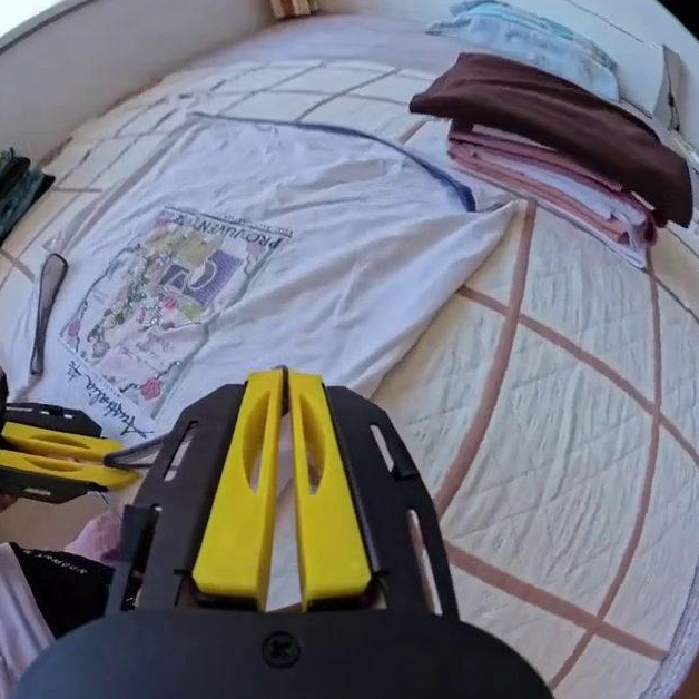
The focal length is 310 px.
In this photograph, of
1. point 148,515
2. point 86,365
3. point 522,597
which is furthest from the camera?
point 86,365

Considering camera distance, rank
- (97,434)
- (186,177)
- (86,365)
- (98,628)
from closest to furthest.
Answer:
(98,628) < (97,434) < (86,365) < (186,177)

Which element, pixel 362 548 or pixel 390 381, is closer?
pixel 362 548

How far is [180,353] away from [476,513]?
257mm

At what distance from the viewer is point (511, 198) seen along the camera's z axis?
33.0 centimetres

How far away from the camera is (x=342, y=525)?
0.064m

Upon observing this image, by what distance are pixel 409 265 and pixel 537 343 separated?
0.411 feet

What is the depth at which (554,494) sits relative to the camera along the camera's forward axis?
0.185 meters

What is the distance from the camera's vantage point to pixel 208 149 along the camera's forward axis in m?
0.407

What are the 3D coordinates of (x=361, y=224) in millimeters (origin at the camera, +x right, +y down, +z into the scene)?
(14, -123, 301)

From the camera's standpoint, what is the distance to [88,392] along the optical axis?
22.4cm

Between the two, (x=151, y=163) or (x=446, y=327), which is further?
(x=151, y=163)

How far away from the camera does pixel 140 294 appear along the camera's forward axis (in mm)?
268

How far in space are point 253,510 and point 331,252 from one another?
0.245m

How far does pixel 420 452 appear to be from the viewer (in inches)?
7.93

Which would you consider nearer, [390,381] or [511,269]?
[390,381]

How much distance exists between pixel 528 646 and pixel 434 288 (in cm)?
28.5

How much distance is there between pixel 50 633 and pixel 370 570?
38.3cm

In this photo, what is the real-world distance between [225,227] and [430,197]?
218mm

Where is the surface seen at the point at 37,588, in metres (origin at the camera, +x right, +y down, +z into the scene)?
(-0.335, 0.244, 0.150)

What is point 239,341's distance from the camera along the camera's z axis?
0.774ft

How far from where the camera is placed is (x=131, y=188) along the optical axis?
38.2cm

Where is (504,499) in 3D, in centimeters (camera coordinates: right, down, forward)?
(11.1, 9.4, 18.5)
